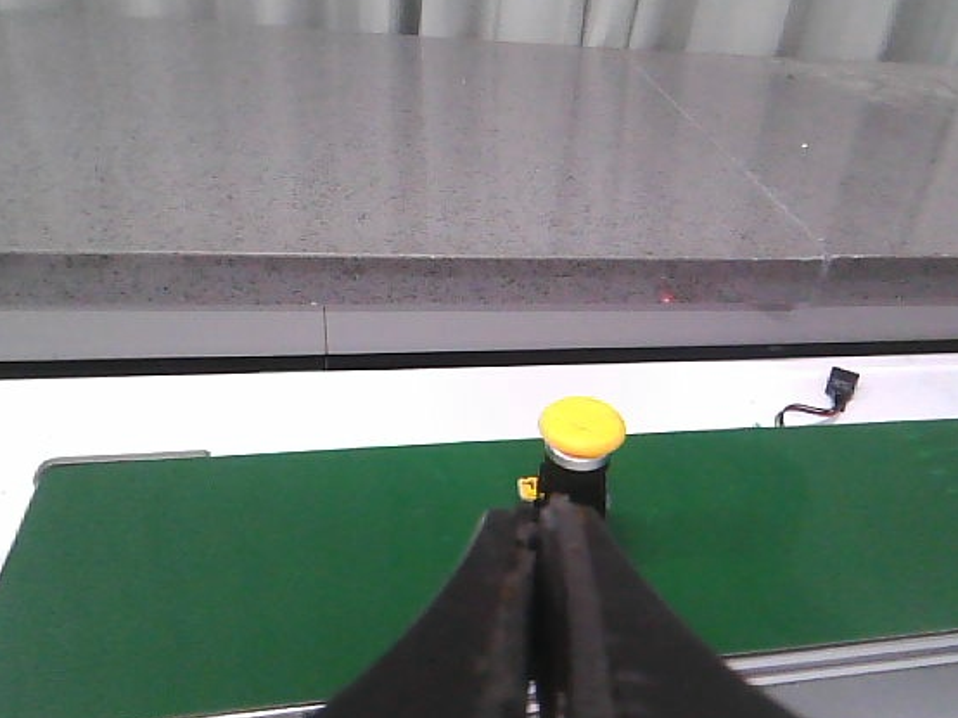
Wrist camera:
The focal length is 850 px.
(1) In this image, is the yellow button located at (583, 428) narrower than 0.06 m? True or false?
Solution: True
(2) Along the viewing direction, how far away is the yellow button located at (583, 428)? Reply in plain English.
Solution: The distance between the lens and the yellow button located at (583, 428) is 378 mm.
